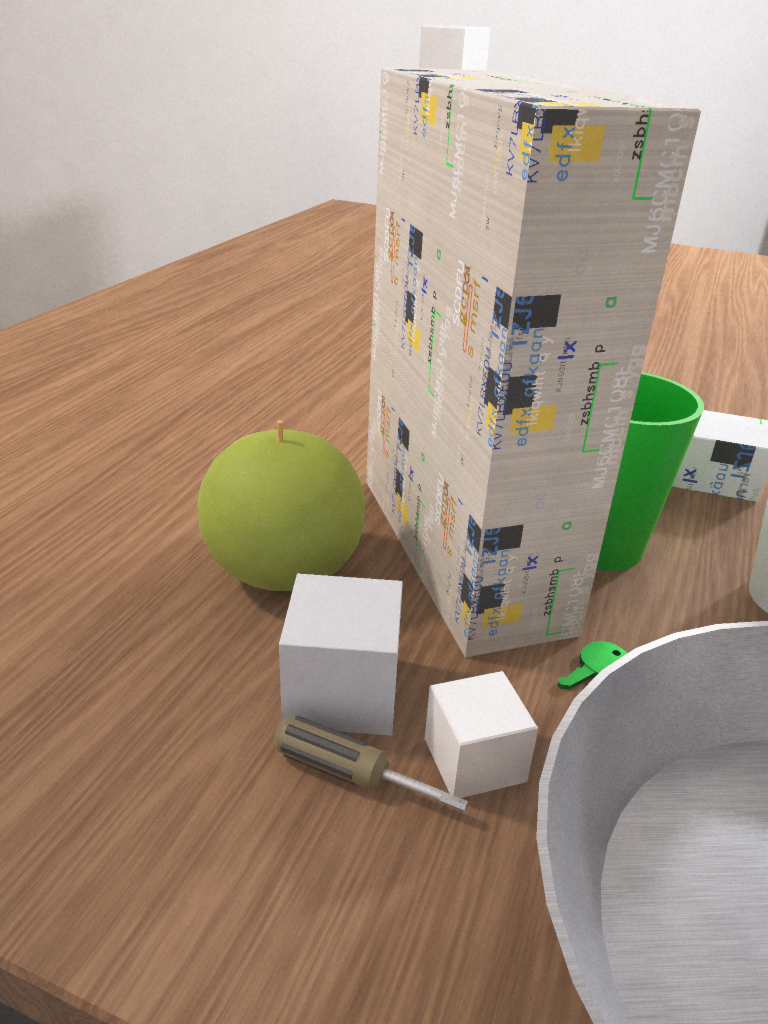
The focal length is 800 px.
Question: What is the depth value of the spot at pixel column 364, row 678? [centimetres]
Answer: I'd estimate 31.2 cm.

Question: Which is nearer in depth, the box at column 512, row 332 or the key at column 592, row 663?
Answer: the box

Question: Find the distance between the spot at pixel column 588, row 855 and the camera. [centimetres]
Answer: The spot at pixel column 588, row 855 sits about 26.9 cm away.

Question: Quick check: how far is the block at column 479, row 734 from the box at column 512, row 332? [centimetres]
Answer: It's about 14.6 cm.

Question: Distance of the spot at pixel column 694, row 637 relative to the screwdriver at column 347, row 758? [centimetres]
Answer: That's roughly 14.7 cm.

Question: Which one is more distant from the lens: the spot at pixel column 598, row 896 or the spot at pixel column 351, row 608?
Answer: The spot at pixel column 351, row 608 sits farther back.

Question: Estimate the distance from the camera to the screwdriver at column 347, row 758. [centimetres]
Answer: About 30.0 cm from the camera.

